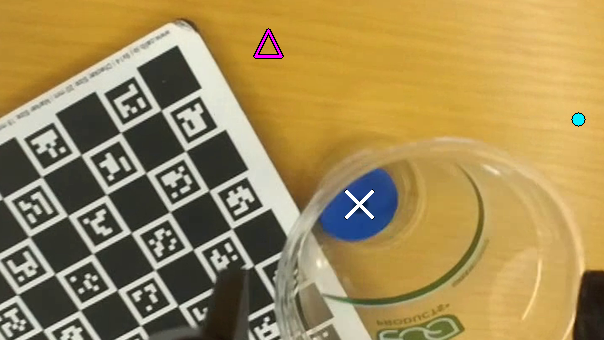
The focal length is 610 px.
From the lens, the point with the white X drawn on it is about 257 mm away.
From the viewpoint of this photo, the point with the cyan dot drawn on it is 287 mm away.
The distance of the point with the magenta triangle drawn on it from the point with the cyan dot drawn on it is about 147 mm.
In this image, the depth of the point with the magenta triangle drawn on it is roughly 268 mm.
